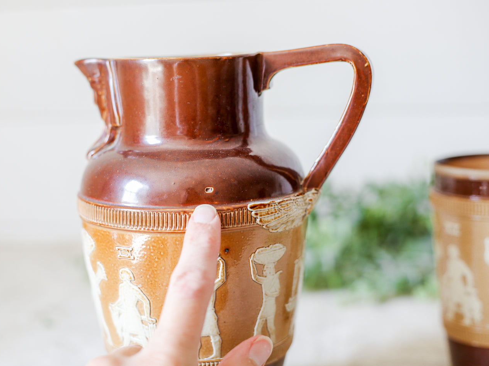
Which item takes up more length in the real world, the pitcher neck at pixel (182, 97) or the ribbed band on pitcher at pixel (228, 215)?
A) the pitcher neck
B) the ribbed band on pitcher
B
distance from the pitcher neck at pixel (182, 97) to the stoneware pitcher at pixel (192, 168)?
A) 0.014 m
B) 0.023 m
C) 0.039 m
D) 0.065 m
C
